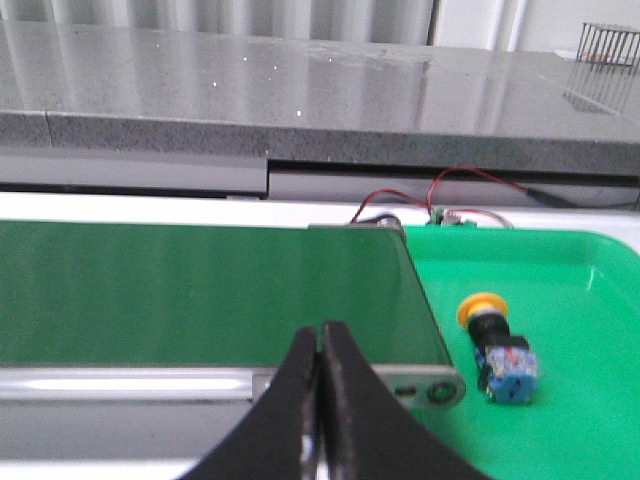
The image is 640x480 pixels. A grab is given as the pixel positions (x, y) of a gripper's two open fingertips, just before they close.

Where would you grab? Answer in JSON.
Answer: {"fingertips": [[452, 344], [550, 378]]}

